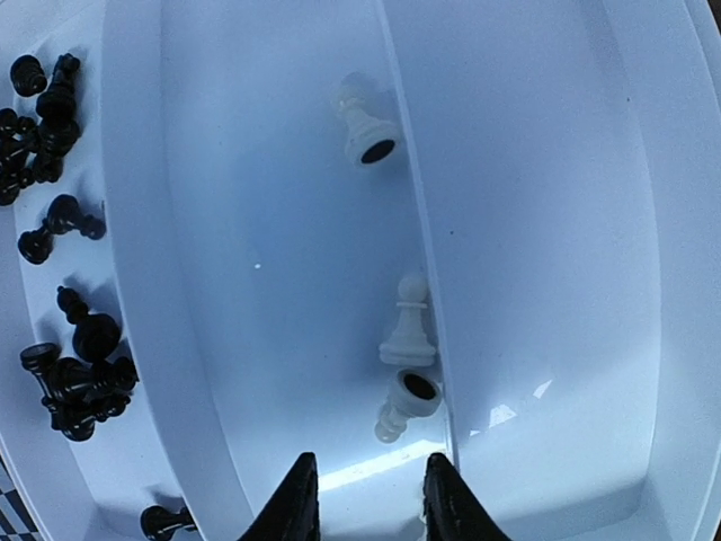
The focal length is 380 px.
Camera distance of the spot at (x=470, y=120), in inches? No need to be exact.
~4 in
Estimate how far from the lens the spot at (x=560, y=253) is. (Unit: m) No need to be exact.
~0.10 m
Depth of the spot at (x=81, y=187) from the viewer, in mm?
~119 mm
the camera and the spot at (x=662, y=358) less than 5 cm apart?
No
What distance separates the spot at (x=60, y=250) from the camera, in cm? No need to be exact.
~12 cm
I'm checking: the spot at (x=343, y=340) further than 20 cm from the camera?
No
